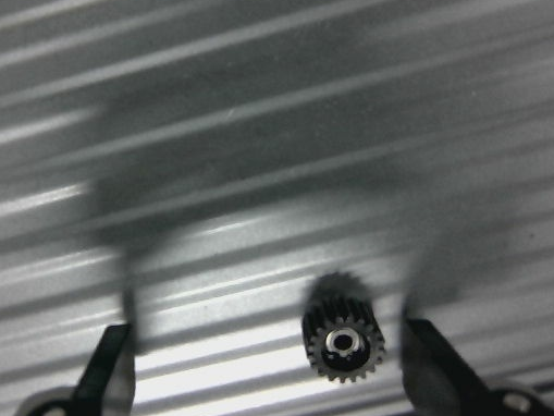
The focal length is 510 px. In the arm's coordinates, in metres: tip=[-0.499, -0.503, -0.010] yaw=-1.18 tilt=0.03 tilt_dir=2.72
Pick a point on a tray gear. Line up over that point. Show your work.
Tray gear: pixel (344, 341)
Where the gripper would land: (265, 340)
Error right in the picture ≈ 0.021 m
Error up in the picture ≈ 0.009 m
Picture right, in the arm's axes = (cos(yaw), sin(yaw)) = (cos(-1.18), sin(-1.18)) = (0.381, -0.925)
Picture up, in the arm's axes = (-sin(yaw), cos(yaw)) = (0.925, 0.381)
Move = error right * picture right + error up * picture up = 0.021 * (0.381, -0.925) + 0.009 * (0.925, 0.381) = (0.016, -0.016) m
Target = tip + move = (-0.499, -0.503) + (0.016, -0.016) = (-0.483, -0.519) m
Distance to move = sqrt(0.016^2 + (-0.016)^2) = 0.023 m
Lined up already (within 0.02 m)? 0.023 >= 0.02, so no
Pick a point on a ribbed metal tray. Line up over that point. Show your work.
Ribbed metal tray: pixel (206, 61)
Where the gripper would land: (265, 340)
Error right in the picture ≈ -0.016 m
Error up in the picture ≈ 0.087 m
Picture right, in the arm's axes = (cos(yaw), sin(yaw)) = (cos(-1.18), sin(-1.18)) = (0.381, -0.925)
Picture up, in the arm's axes = (-sin(yaw), cos(yaw)) = (0.925, 0.381)
Move = error right * picture right + error up * picture up = -0.016 * (0.381, -0.925) + 0.087 * (0.925, 0.381) = (0.074, 0.048) m
Target = tip + move = (-0.499, -0.503) + (0.074, 0.048) = (-0.425, -0.455) m
Distance to move = sqrt(0.074^2 + 0.048^2) = 0.088 m
Lined up already (within 0.02 m)? 0.088 >= 0.02, so no
